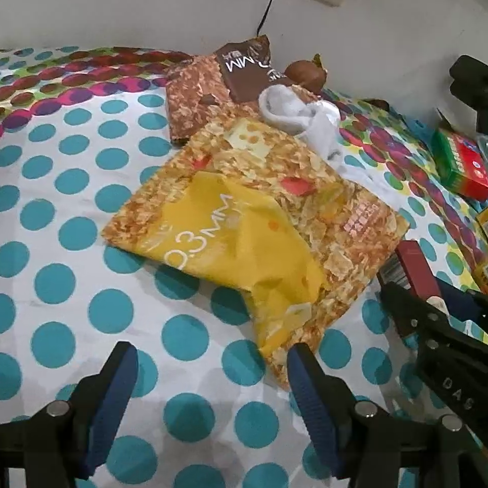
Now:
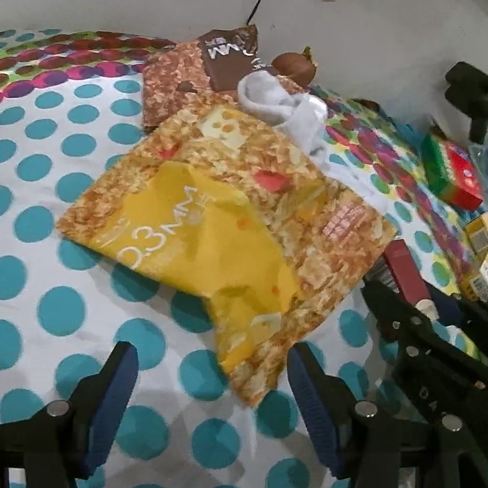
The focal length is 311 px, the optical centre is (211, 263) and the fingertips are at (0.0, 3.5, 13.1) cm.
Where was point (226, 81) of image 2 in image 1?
[245, 93]
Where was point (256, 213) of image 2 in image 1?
[285, 215]
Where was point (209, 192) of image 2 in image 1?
[243, 199]
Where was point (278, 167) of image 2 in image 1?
[301, 173]
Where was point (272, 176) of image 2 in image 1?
[297, 181]
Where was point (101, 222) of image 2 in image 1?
[143, 229]
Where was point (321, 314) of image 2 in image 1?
[346, 303]
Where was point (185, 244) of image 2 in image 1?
[224, 245]
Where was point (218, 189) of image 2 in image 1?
[250, 196]
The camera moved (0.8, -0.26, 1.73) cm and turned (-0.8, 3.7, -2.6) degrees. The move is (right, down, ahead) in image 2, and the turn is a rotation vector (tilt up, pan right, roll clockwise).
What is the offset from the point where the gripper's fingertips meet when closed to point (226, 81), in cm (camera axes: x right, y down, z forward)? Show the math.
Same point in image 1: (245, 93)
Lens distortion: too large to triangulate
Estimated depth ≈ 20.3 cm
Right of the camera ≈ 1.1 cm
Down from the camera ≈ -13.6 cm
From the fingertips = (right, down, depth) − fingertips = (1.1, -13.6, 20.3) − (0.0, 3.5, 13.1) = (1.1, -17.1, 7.2) cm
Would the fingertips close on that exact spot? no
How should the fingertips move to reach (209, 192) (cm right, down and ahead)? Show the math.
Same point in image 1: (243, 199)
Lens distortion: small
With the camera's turn undone = (243, 199) rotated by (0.8, -3.7, 2.6) degrees = (226, 196)
Parallax in x = 226 − 209 = 17 px
Pixels from centre = 226 − 211 = 15 px
Depth = (focal length × move right − pixels from centre × move ahead) ÷ parallax = (311 × 0.8 − 15 × 1.73) ÷ 17 = (248.8 − 25.95) ÷ 17 = 222.85 ÷ 17 = 13.1 cm
Right of the camera = (x − centre x) × depth ÷ focal length = (209 − 211) × 13.1 ÷ 311 = -0.1 cm
Down from the camera = (y − centre y) × depth ÷ focal length = (192 − 263) × 13.1 ÷ 311 = -3.0 cm
From the fingertips = (right, down, depth) − fingertips = (-0.1, -3.0, 13.1) − (0.0, 3.5, 13.1) = (-0.1, -6.5, 0.0) cm
Would the fingertips close on that exact spot? no
